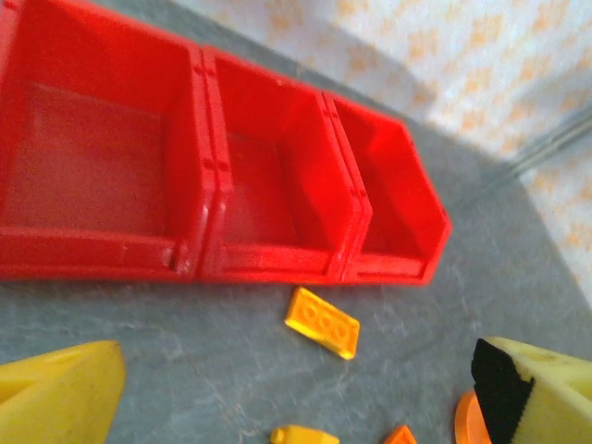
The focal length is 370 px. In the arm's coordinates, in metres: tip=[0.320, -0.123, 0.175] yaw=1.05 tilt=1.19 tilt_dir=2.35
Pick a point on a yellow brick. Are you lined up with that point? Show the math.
Yellow brick: pixel (320, 322)
Going straight down, the gripper lands at: (138, 433)
Error right in the image ≈ 0.119 m
Error up in the image ≈ 0.087 m
Image right, in the arm's axes = (cos(yaw), sin(yaw)) = (cos(1.05), sin(1.05)) = (0.498, 0.867)
Image up, in the arm's axes = (-sin(yaw), cos(yaw)) = (-0.867, 0.498)
Move = error right × image right + error up × image up = 0.119 × (0.498, 0.867) + 0.087 × (-0.867, 0.498) = (-0.016, 0.146) m
New position = tip + move = (0.320, -0.123) + (-0.016, 0.146) = (0.304, 0.023) m
Length of the move = √((-0.016)² + 0.146²) = 0.147 m
Lined up (within 0.02 m)? 0.147 ≥ 0.02, so no
